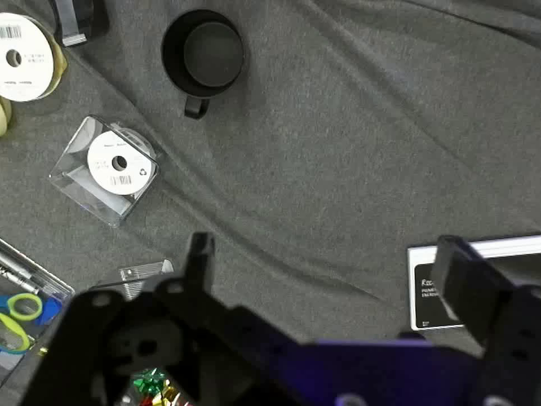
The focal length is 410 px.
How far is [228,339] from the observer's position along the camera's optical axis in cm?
8.6

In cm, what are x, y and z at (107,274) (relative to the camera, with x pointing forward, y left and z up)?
(60.0, 24.0, -10.6)

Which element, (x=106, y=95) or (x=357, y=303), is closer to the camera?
(x=106, y=95)

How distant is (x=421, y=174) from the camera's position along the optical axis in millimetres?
538

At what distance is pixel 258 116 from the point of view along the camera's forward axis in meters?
0.518

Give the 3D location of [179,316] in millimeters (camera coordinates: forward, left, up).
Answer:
(102, 23, -28)

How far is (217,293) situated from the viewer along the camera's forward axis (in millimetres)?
605

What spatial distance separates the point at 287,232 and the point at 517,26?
1.174 feet

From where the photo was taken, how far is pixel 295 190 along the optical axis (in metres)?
0.549

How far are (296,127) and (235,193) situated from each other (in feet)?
0.388

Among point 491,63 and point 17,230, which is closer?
point 491,63

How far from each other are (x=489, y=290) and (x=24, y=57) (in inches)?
21.75

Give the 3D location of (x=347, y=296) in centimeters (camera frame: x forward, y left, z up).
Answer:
(59.9, -11.0, -13.5)

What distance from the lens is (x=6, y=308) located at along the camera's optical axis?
587mm

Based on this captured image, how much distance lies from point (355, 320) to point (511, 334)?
0.543 metres

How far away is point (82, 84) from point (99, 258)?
0.802ft

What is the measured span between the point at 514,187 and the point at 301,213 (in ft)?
0.890

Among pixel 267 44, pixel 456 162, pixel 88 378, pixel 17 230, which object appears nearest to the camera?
pixel 88 378

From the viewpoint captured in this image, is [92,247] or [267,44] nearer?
[267,44]

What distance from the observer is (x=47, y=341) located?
62.2cm

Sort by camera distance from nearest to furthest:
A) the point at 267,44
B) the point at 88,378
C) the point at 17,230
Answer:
1. the point at 88,378
2. the point at 267,44
3. the point at 17,230

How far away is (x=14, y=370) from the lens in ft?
2.100

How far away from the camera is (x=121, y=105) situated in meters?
0.519
